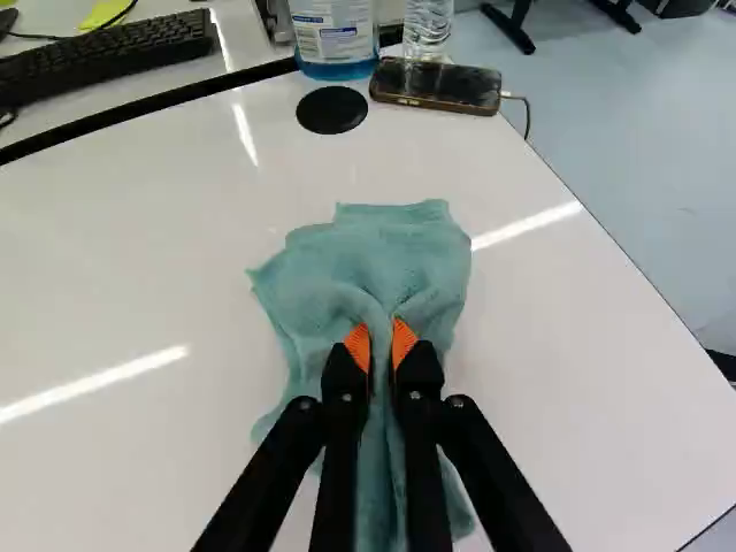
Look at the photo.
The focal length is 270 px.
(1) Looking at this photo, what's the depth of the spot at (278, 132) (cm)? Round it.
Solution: Around 33 cm.
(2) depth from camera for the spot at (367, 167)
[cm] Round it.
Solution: Somewhere near 31 cm.
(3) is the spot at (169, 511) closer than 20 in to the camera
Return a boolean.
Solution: true
